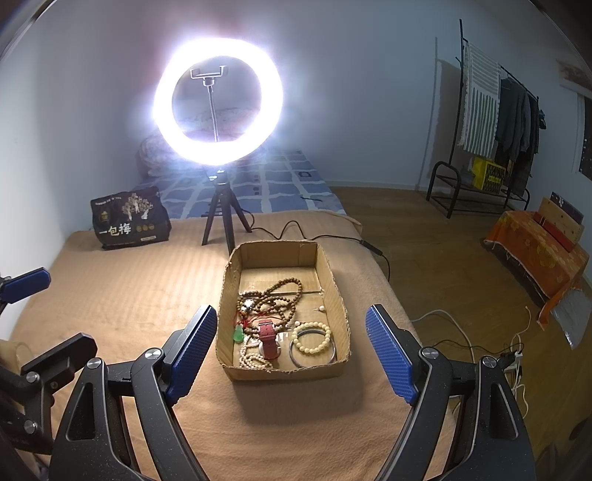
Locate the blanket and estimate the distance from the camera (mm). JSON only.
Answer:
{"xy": [130, 289], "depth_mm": 404}

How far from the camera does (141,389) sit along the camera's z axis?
0.051m

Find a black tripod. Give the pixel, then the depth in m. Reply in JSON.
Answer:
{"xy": [227, 217], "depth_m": 0.479}

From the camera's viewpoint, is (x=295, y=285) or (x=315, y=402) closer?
(x=315, y=402)

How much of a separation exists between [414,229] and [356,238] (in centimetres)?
92.9

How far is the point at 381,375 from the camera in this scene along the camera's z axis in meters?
0.284

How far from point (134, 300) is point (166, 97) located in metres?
0.417

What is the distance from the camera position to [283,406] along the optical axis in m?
0.250

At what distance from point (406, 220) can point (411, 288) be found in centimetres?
68.0

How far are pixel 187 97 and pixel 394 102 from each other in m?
1.577

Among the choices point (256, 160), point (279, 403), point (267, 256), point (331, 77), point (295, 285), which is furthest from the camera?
point (331, 77)

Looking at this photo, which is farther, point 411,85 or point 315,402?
point 411,85

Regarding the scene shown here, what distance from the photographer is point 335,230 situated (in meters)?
0.618

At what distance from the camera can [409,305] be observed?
802 millimetres

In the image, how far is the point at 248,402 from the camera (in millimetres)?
252

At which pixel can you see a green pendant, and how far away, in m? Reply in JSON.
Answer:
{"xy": [239, 334], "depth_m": 0.332}

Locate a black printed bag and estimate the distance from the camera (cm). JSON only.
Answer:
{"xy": [130, 218], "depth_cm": 50.3}

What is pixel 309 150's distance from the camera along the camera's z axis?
5.447 feet

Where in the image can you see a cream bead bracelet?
[313,335]

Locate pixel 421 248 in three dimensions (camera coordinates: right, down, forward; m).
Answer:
(0.730, 0.012, 1.136)

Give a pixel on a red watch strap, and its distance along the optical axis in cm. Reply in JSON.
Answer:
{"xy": [268, 337], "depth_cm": 27.6}

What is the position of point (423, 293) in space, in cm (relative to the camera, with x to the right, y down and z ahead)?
(56.7, 20.7, 85.1)

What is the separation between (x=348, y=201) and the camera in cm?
160.5
